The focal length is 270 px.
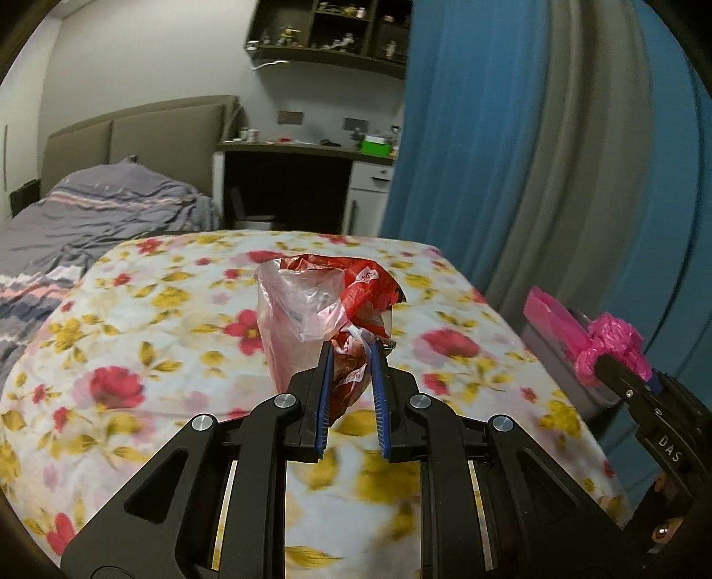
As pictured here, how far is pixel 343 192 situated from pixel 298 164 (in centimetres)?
29.9

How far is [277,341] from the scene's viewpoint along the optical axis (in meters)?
0.116

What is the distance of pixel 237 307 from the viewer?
0.352m

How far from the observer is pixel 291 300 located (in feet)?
0.424

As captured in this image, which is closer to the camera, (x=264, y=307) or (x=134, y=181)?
(x=264, y=307)

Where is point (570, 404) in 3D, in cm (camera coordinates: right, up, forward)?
(31.5, -17.5, 26.8)

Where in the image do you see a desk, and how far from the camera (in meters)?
(307,178), 1.419 meters

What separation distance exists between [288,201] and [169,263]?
3.909 feet

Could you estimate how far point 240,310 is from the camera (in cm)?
35.0

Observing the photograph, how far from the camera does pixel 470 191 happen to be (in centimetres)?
74.2

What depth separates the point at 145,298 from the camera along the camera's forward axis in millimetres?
323

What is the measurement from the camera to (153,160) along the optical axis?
1186 millimetres

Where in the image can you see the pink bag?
[610, 343]

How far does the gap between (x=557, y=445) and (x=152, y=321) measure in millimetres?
541

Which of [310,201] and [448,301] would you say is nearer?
[448,301]

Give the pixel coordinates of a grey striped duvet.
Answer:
[80,223]

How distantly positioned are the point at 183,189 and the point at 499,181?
1.435 metres

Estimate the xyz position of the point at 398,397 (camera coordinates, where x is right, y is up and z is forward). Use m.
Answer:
(0.015, -0.036, 0.081)

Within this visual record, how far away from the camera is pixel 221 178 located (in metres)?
1.181

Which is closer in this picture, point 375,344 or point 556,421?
point 375,344

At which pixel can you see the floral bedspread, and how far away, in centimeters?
(147, 339), 26.2 centimeters
